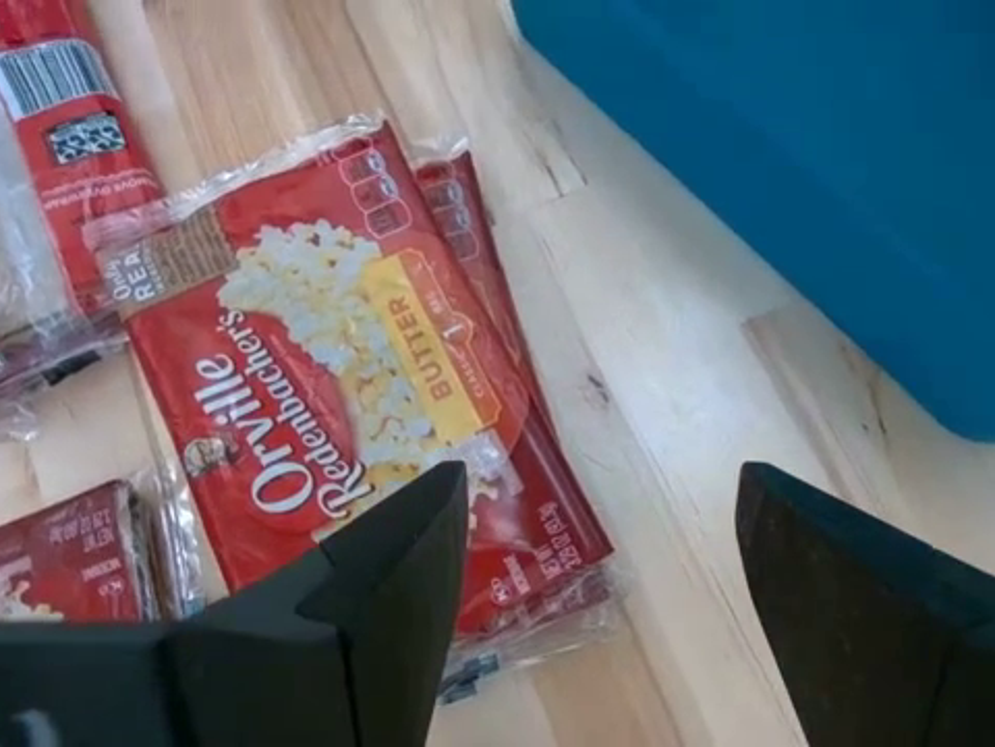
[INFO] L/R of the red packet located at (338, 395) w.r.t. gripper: Left
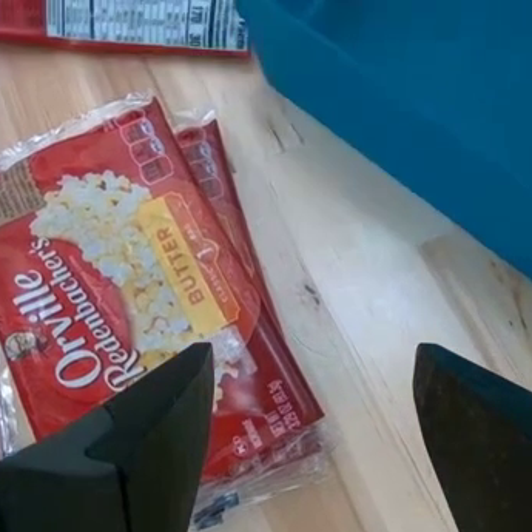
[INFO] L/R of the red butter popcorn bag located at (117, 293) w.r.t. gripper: Left
